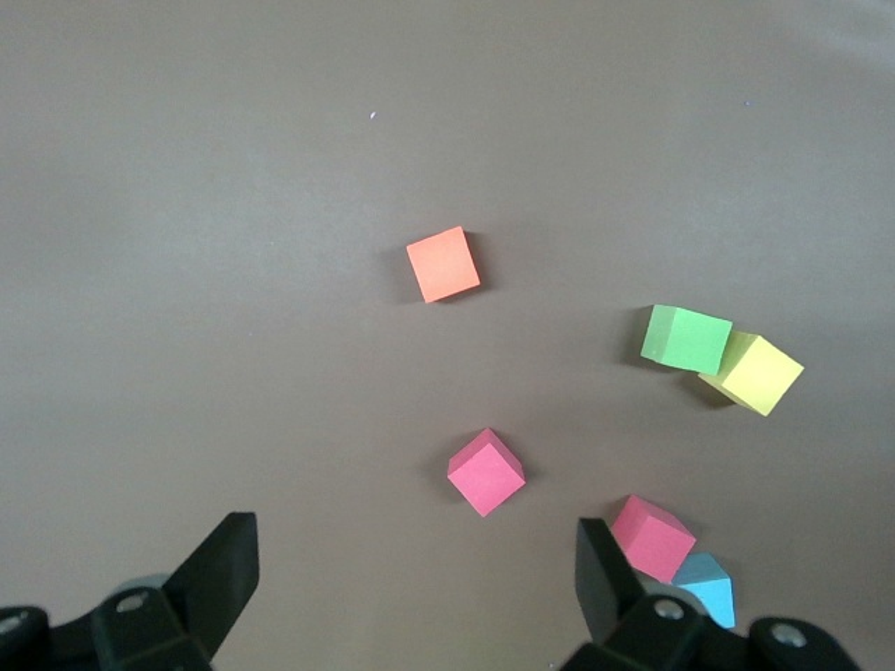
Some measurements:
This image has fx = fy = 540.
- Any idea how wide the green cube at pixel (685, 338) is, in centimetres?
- 7.8 centimetres.
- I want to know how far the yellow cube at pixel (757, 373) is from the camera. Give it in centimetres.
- 55.3 centimetres.
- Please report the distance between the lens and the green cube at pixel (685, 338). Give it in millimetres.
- 552 millimetres.
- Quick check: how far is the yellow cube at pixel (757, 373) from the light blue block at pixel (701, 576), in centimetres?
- 23.5 centimetres.
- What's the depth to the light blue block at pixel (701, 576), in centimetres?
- 59.7 centimetres.
